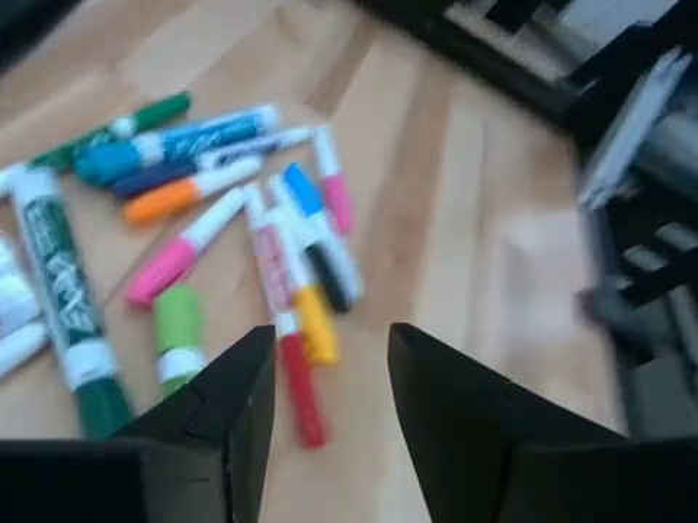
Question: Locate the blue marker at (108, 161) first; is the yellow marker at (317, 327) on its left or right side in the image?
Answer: right

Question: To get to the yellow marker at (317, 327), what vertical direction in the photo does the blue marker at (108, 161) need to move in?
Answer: down

